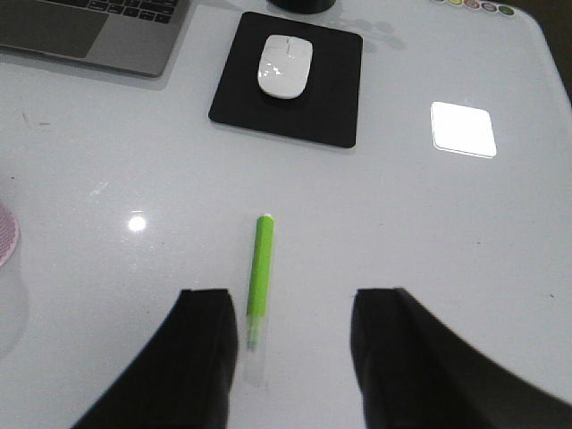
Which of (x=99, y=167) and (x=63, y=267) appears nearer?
(x=63, y=267)

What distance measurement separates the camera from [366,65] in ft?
1.844

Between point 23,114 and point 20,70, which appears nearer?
point 23,114

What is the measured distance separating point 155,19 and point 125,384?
0.545 metres

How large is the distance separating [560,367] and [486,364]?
1.229 feet

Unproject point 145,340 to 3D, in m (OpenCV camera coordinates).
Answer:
(-0.106, 0.105, 0.341)

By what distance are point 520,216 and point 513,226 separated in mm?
17

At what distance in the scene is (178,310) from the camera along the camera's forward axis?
0.101 metres

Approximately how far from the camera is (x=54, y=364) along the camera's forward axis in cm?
32.4

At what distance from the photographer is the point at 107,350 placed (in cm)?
33.3

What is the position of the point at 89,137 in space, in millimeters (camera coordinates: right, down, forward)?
(-192, -67, 440)

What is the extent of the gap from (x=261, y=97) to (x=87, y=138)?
18.9cm

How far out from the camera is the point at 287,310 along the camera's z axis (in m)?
0.370

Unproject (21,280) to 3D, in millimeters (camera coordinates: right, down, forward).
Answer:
(-208, 60, 354)

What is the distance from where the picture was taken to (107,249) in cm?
37.7

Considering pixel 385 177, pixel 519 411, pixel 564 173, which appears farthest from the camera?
pixel 564 173

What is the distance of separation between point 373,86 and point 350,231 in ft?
0.704

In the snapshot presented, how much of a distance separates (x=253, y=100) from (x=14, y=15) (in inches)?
11.54

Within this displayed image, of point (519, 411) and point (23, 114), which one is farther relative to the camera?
point (23, 114)

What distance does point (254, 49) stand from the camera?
1.789 ft

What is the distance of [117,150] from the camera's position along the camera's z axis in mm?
436

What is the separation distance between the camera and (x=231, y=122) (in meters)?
0.473

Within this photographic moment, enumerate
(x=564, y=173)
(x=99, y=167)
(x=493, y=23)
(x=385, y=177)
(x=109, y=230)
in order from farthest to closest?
(x=493, y=23) > (x=564, y=173) > (x=385, y=177) > (x=99, y=167) > (x=109, y=230)
